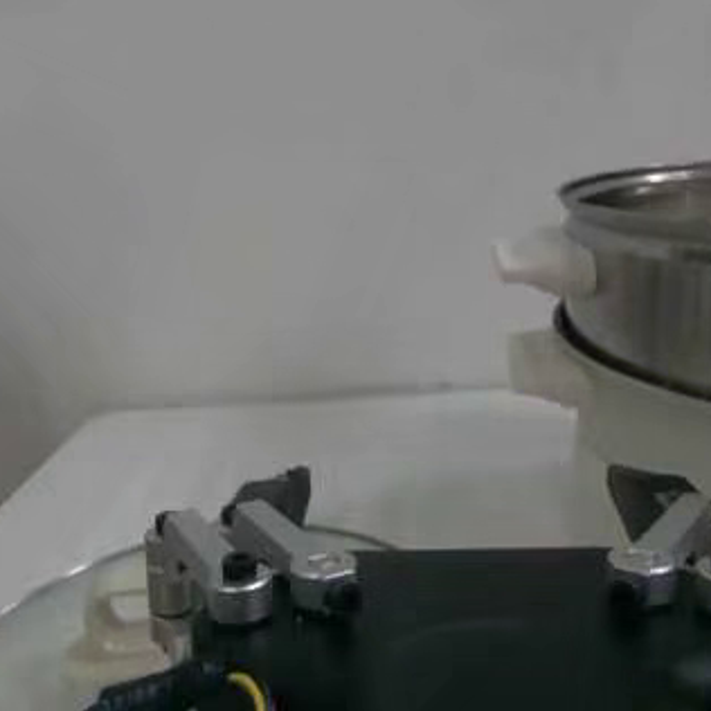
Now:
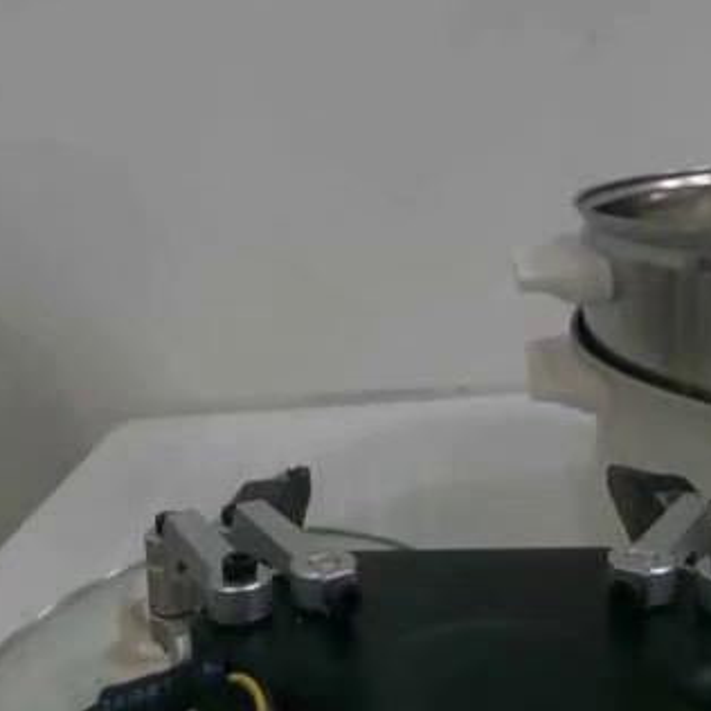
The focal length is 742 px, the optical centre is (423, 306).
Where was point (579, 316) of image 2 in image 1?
[561, 309]
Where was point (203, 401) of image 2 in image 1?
[179, 394]
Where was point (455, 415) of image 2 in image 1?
[435, 410]
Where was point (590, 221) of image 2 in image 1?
[574, 212]
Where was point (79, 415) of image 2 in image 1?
[51, 406]
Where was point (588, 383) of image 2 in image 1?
[570, 377]
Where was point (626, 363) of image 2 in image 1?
[610, 357]
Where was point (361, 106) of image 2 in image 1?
[344, 96]
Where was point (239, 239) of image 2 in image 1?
[218, 229]
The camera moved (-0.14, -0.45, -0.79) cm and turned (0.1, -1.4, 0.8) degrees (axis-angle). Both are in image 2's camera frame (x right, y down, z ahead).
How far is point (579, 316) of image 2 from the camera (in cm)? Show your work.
Same point in image 1: (561, 309)
Lens distortion: small
With the camera's turn undone = (561, 309) rotated by (-0.1, 1.4, -0.8) degrees = (580, 308)
Parallax in y = 308 − 316 = -8 px, too small to triangulate
Depth by eye ≈ 41.0 cm
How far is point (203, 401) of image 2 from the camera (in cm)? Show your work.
Same point in image 1: (179, 394)
Lens distortion: small
With the camera's turn undone = (179, 394) rotated by (-0.1, 1.4, -0.8) degrees = (200, 398)
Parallax in x = 200 − 203 = -3 px, too small to triangulate
Depth by eye ≈ 72.3 cm
